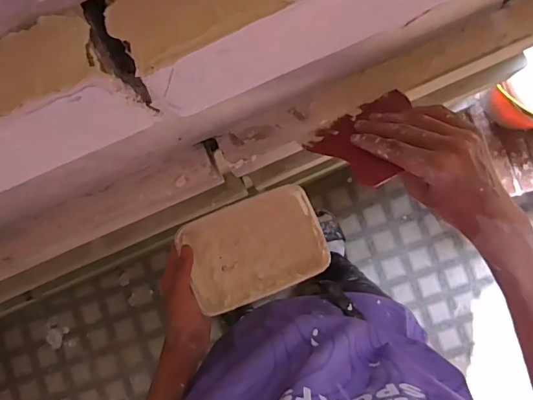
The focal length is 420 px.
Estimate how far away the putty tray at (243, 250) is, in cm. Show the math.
Edges: (190, 281), (321, 228)
True size ≈ 17.4 cm
Size in pixels = √((321 − 190)² + (281 − 228)²) = 141 px
Depth = focal length × true size ÷ size in pixels = 420 × 17.4 ÷ 141 = 51.8 cm
